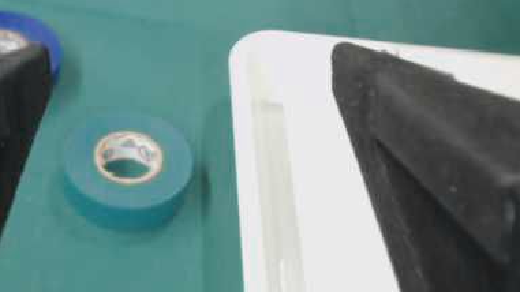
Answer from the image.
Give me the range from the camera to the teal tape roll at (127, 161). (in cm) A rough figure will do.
around 49 centimetres
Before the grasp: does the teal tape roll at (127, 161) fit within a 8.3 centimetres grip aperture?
yes
